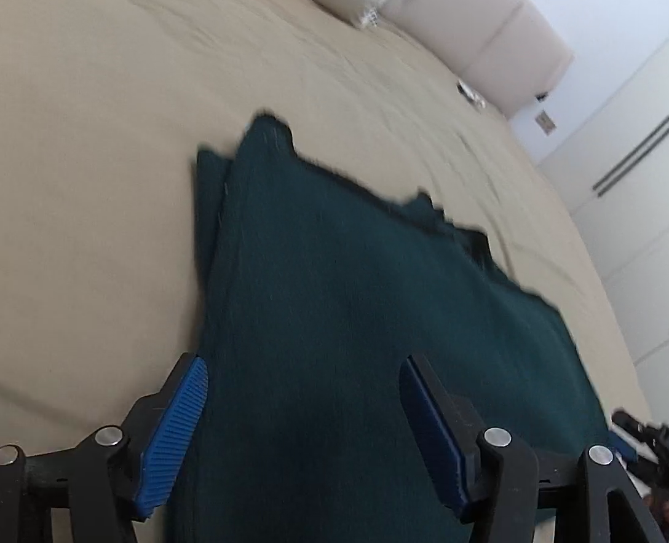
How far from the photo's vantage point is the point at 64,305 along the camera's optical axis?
0.093 metres

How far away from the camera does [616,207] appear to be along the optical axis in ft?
5.566

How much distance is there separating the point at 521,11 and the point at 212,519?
6.539 feet

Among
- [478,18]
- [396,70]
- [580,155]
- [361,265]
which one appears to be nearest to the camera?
[361,265]

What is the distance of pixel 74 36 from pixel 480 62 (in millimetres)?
1771

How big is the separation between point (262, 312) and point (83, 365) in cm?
7.3

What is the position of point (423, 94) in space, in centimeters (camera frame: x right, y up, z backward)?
(19.3, 37.0, -72.8)

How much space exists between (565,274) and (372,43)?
26.57 inches

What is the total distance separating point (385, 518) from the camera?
0.405ft

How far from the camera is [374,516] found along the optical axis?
121mm

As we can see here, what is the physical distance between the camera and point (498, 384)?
229 mm

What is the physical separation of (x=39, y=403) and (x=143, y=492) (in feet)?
0.147

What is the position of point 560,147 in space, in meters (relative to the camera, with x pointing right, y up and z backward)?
(1.489, 0.791, -2.071)

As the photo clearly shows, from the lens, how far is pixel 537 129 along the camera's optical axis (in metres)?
1.984

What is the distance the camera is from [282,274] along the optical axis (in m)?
0.165

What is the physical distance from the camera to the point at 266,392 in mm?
128

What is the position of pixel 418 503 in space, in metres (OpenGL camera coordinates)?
(0.037, -0.097, -0.135)

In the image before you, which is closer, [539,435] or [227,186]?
[227,186]

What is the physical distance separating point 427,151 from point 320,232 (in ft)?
1.033

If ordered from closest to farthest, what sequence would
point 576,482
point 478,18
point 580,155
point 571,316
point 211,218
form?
point 576,482 → point 211,218 → point 571,316 → point 478,18 → point 580,155

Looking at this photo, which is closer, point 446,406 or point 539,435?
point 446,406

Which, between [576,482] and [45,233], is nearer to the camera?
[576,482]

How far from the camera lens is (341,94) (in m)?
0.384
